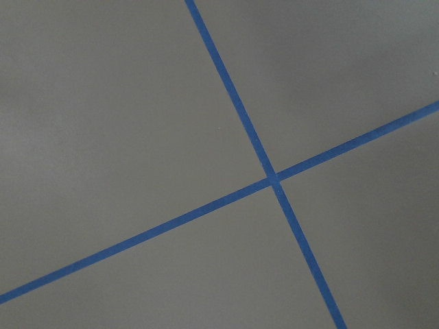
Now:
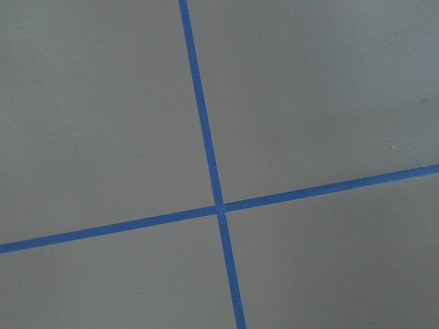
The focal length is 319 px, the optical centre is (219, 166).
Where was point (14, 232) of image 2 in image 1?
[79, 251]
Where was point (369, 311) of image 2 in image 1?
out of view
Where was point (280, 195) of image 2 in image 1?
[330, 151]
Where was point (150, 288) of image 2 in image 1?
[224, 273]
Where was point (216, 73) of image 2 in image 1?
[234, 46]
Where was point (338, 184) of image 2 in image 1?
[388, 125]
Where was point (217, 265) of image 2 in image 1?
[284, 236]
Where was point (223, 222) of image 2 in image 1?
[279, 191]
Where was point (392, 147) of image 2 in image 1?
[435, 73]
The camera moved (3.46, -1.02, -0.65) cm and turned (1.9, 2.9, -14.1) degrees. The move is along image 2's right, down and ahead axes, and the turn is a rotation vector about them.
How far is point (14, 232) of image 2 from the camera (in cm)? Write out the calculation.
In image 1: (79, 251)
Lens distortion: small
With the camera's turn undone = (79, 251) rotated by (-1.9, -2.9, 14.1) degrees = (40, 225)
Parallax in x = 40 - 14 = 26 px
Pixels from centre = 40 - 219 = -179 px
Depth = (focal length · move right - pixels from centre · move ahead) / parallax = (319 · 3.46 - (-179) · (-0.65)) / 26 = (1103.74 - 116.35) / 26 = 987.39 / 26 = 38.0 cm
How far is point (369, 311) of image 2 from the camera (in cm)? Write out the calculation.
In image 1: out of view, so can't triangulate
Estimated depth ≈ 34.7 cm
